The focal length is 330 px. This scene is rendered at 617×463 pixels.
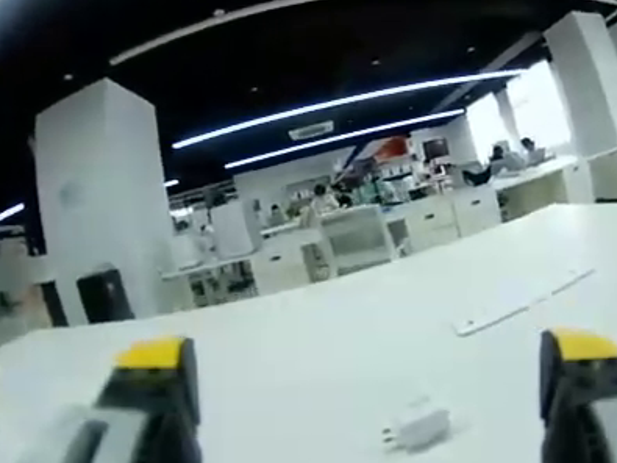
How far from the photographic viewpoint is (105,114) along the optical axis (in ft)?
8.000

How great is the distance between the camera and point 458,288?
0.643 meters

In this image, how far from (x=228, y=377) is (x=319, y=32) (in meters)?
3.282

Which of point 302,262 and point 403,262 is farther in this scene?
point 302,262

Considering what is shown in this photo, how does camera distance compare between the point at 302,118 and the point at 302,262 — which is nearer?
the point at 302,262

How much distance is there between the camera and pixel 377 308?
2.281 ft

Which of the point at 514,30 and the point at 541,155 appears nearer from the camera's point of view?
the point at 514,30

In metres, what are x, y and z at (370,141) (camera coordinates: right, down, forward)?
(0.929, -1.350, 4.771)

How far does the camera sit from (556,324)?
0.355 metres

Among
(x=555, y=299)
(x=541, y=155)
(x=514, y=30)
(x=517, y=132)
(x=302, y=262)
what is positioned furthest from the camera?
(x=517, y=132)

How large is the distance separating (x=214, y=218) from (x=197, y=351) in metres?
1.932

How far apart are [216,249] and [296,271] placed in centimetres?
68.9

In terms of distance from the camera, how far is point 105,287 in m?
2.277

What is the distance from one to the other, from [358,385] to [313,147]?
4.607 m

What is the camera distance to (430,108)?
15.326 feet

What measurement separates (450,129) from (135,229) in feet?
15.385

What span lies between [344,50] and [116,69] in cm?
254.4

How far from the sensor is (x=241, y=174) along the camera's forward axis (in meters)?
4.819

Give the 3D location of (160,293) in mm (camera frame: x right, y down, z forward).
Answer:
(-1359, 586, 2755)

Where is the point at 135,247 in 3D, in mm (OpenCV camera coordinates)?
(-1519, 186, 2593)

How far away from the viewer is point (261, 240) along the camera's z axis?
8.931ft

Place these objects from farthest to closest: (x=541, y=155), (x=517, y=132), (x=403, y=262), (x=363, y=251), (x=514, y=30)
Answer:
(x=517, y=132), (x=541, y=155), (x=514, y=30), (x=363, y=251), (x=403, y=262)

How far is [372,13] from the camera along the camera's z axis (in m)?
2.699
